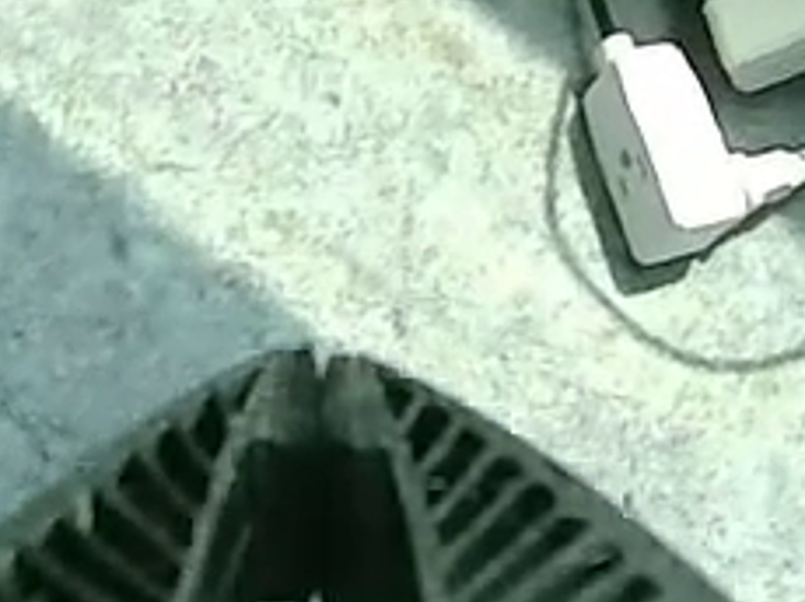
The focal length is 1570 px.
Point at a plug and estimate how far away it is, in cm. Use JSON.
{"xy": [684, 190], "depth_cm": 38.2}
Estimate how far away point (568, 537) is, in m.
0.10
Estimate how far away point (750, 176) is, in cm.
39.1
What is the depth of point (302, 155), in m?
0.39
